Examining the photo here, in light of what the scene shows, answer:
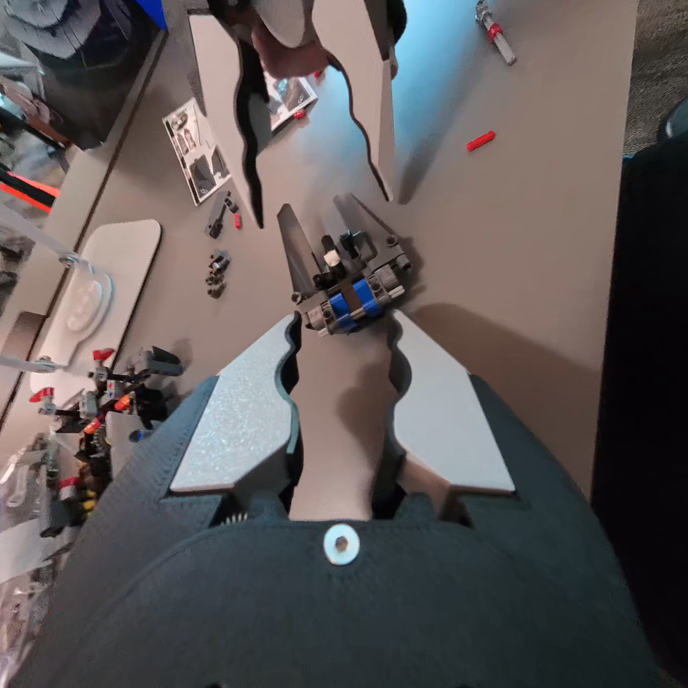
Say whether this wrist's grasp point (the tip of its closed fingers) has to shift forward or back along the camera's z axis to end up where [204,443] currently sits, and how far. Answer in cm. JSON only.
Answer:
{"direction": "back", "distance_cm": 8.1}

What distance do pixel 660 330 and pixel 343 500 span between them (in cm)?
16.9

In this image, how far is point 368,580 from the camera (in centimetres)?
4.5

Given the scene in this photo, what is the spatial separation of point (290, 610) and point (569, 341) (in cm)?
15.4

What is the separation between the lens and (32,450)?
0.973 feet

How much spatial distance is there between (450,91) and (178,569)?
283 mm

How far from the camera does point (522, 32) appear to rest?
0.189 metres

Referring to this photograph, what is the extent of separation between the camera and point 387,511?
152 mm

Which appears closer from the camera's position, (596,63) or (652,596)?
(652,596)

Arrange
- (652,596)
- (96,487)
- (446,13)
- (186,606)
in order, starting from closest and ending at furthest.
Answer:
1. (186,606)
2. (652,596)
3. (96,487)
4. (446,13)

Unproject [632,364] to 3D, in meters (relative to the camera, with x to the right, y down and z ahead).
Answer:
(0.124, 0.009, 0.124)

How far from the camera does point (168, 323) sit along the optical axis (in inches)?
10.89

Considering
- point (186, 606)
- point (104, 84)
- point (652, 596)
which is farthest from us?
point (104, 84)

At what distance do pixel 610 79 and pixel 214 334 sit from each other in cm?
30.3

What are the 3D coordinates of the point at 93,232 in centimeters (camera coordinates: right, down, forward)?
(-35.1, -15.6, 40.4)

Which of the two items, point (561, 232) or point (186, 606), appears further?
point (561, 232)

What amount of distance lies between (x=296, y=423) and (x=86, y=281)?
42.6 centimetres

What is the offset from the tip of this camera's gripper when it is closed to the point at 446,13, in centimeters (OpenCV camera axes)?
(7.9, -23.9, 7.1)

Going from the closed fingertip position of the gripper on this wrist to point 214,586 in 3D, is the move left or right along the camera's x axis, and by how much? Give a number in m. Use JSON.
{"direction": "left", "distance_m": 0.020}

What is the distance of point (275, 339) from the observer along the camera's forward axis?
11.0 cm

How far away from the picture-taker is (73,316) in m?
0.337

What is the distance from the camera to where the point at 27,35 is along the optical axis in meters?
0.384

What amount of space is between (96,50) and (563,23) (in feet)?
2.058

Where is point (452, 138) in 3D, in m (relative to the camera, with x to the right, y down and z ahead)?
(0.073, -0.137, 0.192)

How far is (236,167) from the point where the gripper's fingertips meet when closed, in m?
0.119

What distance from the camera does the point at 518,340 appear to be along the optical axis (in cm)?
14.6
